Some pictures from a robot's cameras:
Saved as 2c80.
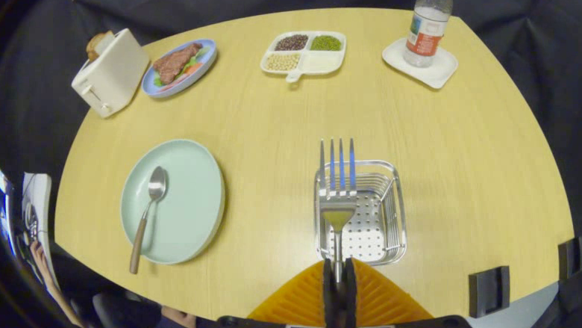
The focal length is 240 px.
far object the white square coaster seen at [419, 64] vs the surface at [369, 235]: The white square coaster seen at [419, 64].
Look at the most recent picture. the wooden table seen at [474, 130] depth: 29.7 cm.
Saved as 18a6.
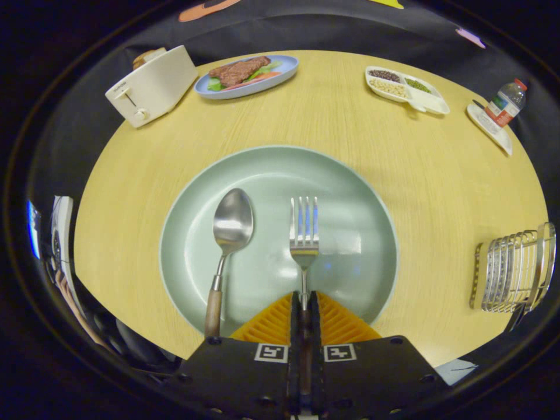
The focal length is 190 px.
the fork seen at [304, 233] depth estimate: 15.6 cm.
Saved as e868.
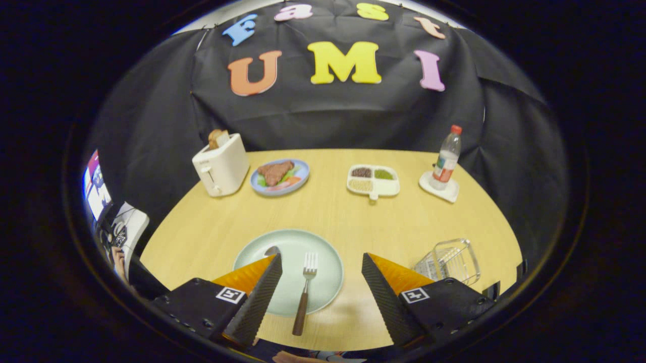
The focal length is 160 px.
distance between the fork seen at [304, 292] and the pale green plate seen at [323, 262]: 7.7 cm.
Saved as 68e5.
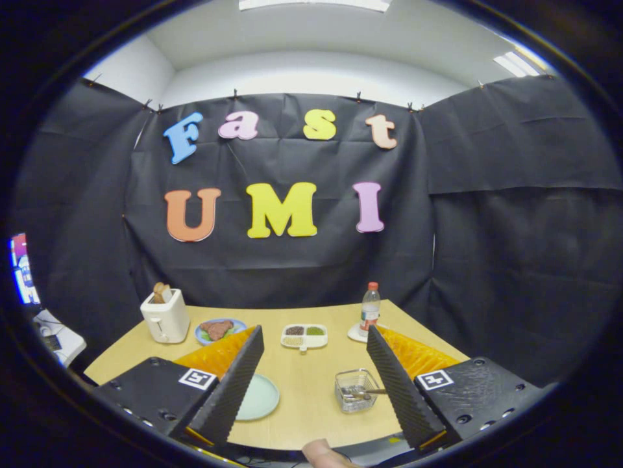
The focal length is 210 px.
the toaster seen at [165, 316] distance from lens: 48.2 cm.
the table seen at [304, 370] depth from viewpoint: 46.5 cm.
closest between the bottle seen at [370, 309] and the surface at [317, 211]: The bottle seen at [370, 309].
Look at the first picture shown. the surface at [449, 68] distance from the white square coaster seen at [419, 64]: 6.8 cm.
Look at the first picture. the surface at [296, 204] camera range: 30.5 cm.
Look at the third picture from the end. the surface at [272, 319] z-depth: 9.8 cm.
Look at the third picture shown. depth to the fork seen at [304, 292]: 20.5 cm.
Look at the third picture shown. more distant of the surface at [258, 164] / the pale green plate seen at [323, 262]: The surface at [258, 164].
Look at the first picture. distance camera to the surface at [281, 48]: 45.4 cm.
